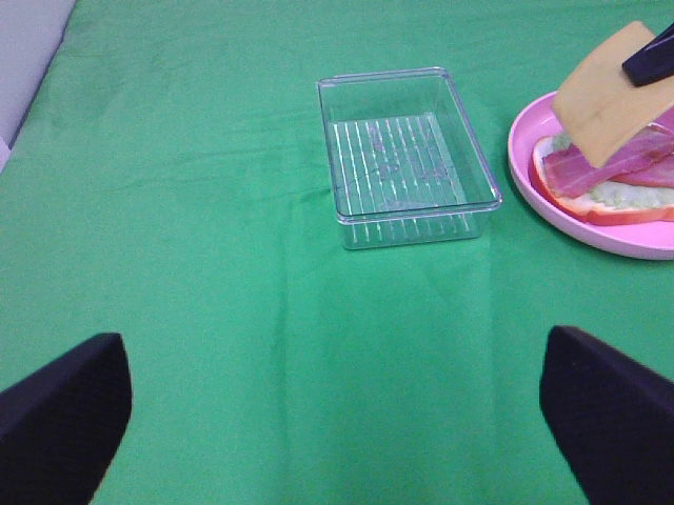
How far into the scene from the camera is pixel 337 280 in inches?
16.79

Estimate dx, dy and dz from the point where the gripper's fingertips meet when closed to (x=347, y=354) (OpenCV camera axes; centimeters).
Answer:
(0.9, 6.1, 26.4)

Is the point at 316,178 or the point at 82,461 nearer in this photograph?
the point at 82,461

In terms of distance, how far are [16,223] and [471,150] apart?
1.356 feet

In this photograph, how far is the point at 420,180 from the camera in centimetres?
49.6

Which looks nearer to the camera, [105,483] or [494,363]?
[105,483]

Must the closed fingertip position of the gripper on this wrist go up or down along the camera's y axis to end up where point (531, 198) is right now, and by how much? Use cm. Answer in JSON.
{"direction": "up", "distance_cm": 5.9}

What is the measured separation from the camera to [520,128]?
1.656 ft

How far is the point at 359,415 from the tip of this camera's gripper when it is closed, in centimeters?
25.5

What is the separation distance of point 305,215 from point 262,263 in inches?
2.52

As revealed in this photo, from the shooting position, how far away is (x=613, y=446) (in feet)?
0.313

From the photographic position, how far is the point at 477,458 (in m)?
0.338

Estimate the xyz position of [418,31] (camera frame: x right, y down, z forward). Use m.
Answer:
(0.106, -0.252, 0.663)

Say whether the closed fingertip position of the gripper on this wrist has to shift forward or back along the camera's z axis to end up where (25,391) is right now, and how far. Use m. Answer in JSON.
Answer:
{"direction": "back", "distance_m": 0.031}

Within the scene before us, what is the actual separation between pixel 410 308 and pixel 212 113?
0.314 m

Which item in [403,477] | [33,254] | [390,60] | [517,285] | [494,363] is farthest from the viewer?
[390,60]

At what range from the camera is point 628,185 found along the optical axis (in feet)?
1.468

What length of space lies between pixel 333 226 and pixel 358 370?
13.7 cm

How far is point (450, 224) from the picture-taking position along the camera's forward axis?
43.5 cm

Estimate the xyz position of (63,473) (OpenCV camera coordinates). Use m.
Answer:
(-0.048, 0.044, 0.094)

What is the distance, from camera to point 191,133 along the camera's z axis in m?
0.548

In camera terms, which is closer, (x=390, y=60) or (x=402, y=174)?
(x=402, y=174)

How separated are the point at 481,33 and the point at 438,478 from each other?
53.2cm

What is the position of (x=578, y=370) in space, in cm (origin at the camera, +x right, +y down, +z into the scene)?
(4.9, 2.9, 10.6)

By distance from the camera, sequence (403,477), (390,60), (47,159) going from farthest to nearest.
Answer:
1. (390,60)
2. (47,159)
3. (403,477)

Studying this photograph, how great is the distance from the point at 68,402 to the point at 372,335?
0.313m

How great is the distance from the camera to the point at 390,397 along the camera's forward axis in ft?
1.194
